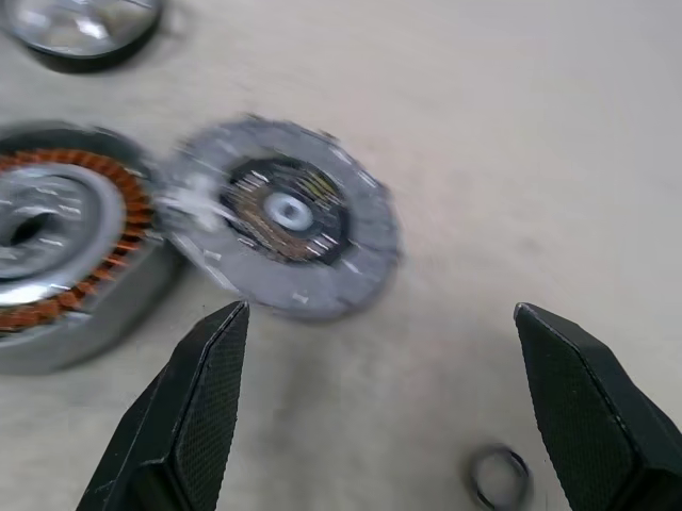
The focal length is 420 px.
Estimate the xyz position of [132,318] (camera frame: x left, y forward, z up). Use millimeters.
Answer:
(69, 141, -21)

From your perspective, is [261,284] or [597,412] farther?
[261,284]

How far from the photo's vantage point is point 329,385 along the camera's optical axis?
0.464 feet

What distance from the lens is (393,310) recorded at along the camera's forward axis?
15.8 centimetres

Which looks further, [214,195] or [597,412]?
[214,195]

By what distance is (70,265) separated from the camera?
0.127m

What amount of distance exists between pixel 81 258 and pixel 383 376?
0.105 metres

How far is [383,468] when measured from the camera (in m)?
0.127

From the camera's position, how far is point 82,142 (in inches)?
6.07

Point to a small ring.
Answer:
(493, 475)

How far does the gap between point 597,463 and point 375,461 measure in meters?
0.074

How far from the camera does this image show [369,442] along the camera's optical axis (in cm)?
13.1

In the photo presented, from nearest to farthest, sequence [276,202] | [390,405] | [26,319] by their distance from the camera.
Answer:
[26,319]
[390,405]
[276,202]

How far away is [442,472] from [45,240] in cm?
14.5

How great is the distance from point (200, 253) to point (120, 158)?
5.2 cm

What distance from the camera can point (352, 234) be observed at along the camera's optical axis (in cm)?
16.5

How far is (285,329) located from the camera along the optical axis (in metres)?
0.152

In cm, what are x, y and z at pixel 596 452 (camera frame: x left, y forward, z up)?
(-4.3, 6.8, -3.3)
